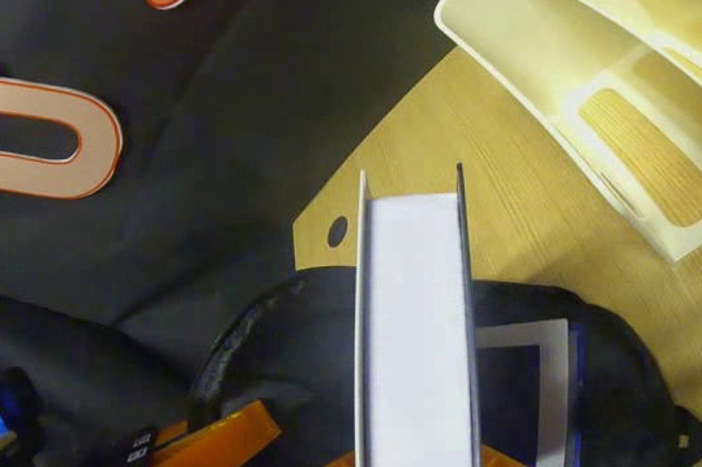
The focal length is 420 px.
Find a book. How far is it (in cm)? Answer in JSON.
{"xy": [416, 377], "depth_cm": 12.1}
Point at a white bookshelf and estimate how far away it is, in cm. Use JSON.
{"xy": [677, 51], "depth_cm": 27.7}
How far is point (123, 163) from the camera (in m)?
0.508
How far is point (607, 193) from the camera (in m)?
0.207
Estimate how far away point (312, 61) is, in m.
0.477
